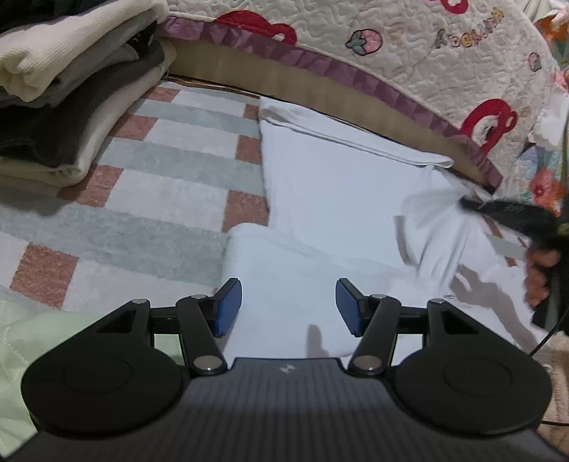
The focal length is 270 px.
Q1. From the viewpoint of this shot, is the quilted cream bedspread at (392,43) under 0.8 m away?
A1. yes

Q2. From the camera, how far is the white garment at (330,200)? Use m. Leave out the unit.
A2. 0.374

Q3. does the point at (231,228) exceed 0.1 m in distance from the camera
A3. yes

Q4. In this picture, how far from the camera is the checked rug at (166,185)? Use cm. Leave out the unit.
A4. 29.7

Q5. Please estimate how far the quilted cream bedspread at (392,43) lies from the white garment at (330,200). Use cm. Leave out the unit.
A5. 40.3

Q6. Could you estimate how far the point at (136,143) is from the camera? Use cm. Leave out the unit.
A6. 32.5

